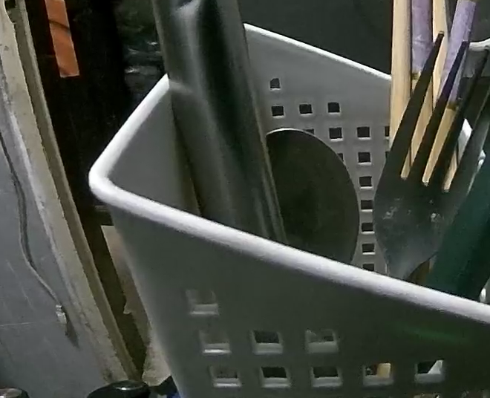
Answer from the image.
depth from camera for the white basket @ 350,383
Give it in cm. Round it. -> 10
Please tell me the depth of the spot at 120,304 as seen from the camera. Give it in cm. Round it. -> 125
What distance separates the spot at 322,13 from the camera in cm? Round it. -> 119
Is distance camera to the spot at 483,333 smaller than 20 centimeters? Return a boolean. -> True
